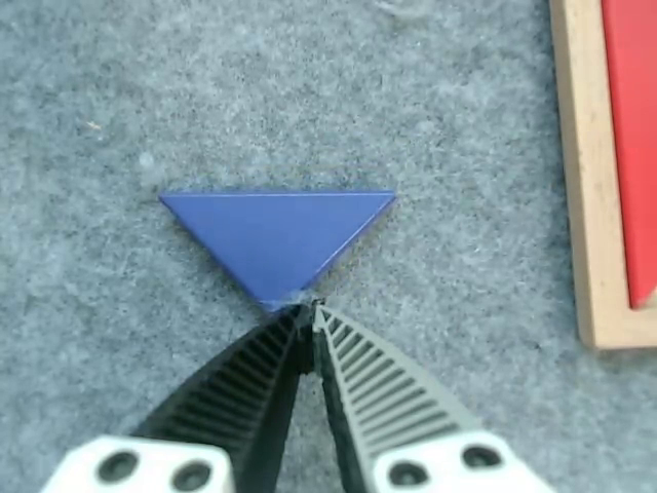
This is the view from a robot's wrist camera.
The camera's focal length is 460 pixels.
What is the depth value of the blue triangle seen at (x=277, y=236)?
[A] 8 in
[B] 3 in
[C] 5 in
[C]
So how far away from us is the spot at pixel (x=108, y=195) in this picture?
[A] 5 in
[B] 4 in
[C] 3 in
[A]
Camera distance of the spot at pixel (x=373, y=191)?
[A] 5 in
[B] 3 in
[A]
Not the pixel distance, the real one: how far is the blue triangle seen at (x=277, y=236) from the spot at pixel (x=629, y=390)?
[A] 7 in
[B] 4 in
[C] 2 in
[B]
Estimate depth: the spot at pixel (x=427, y=61).
[A] 5 in
[B] 3 in
[A]
